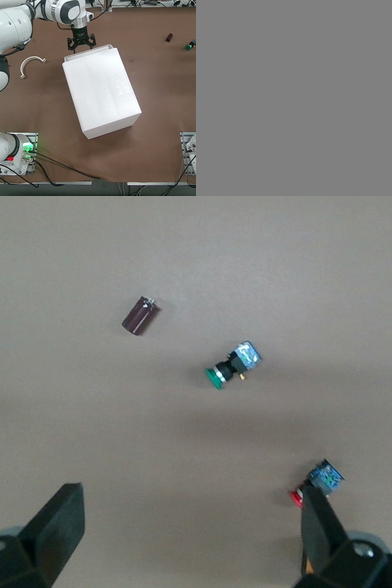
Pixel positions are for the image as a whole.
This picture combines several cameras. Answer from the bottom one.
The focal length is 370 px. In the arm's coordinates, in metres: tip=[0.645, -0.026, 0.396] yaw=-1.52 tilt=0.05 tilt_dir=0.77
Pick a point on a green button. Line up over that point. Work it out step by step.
Green button: pixel (232, 365)
Where the gripper would land: (219, 380)
Offset right in the image ≈ 0.018 m
Offset up in the image ≈ 0.021 m
Image right, in the arm's axes = (cos(yaw), sin(yaw)) = (cos(-1.52), sin(-1.52)) = (0.051, -0.999)
Image up, in the arm's axes = (-sin(yaw), cos(yaw)) = (0.999, 0.051)
Move = offset right × image right + offset up × image up = 0.018 × (0.051, -0.999) + 0.021 × (0.999, 0.051) = (0.022, -0.017) m
New position = tip + move = (0.645, -0.026) + (0.022, -0.017) = (0.667, -0.043) m
Length of the move = √(0.022² + (-0.017)²) = 0.028 m
Lined up already (within 0.02 m)? 0.028 ≥ 0.02, so no
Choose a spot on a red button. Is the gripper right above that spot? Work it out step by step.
Red button: pixel (325, 476)
Where the gripper would land: (219, 380)
Offset right in the image ≈ 0.155 m
Offset up in the image ≈ -0.145 m
Image right, in the arm's axes = (cos(yaw), sin(yaw)) = (cos(-1.52), sin(-1.52)) = (0.051, -0.999)
Image up, in the arm's axes = (-sin(yaw), cos(yaw)) = (0.999, 0.051)
Move = offset right × image right + offset up × image up = 0.155 × (0.051, -0.999) + (-0.145) × (0.999, 0.051) = (-0.137, -0.162) m
New position = tip + move = (0.645, -0.026) + (-0.137, -0.162) = (0.508, -0.188) m
Length of the move = √((-0.137)² + (-0.162)²) = 0.212 m
Lined up (within 0.02 m)? 0.212 ≥ 0.02, so no
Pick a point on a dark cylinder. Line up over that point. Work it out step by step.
Dark cylinder: pixel (140, 314)
Where the gripper would land: (219, 380)
Offset right in the image ≈ -0.110 m
Offset up in the image ≈ 0.096 m
Image right, in the arm's axes = (cos(yaw), sin(yaw)) = (cos(-1.52), sin(-1.52)) = (0.051, -0.999)
Image up, in the arm's axes = (-sin(yaw), cos(yaw)) = (0.999, 0.051)
Move = offset right × image right + offset up × image up = -0.110 × (0.051, -0.999) + 0.096 × (0.999, 0.051) = (0.090, 0.115) m
New position = tip + move = (0.645, -0.026) + (0.090, 0.115) = (0.735, 0.089) m
Length of the move = √(0.090² + 0.115²) = 0.146 m
Lined up already (within 0.02 m)? 0.146 ≥ 0.02, so no
